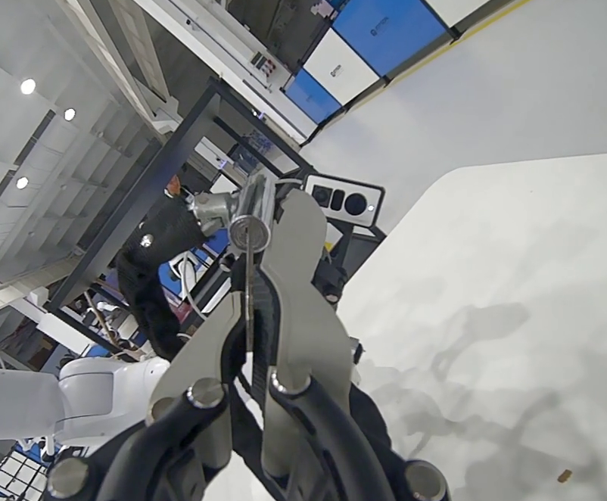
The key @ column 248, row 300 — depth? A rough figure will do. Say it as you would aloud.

Twelve centimetres

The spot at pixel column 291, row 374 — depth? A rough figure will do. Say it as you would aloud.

Nine centimetres

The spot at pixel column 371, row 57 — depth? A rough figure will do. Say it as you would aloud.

Four hundred eighty-three centimetres

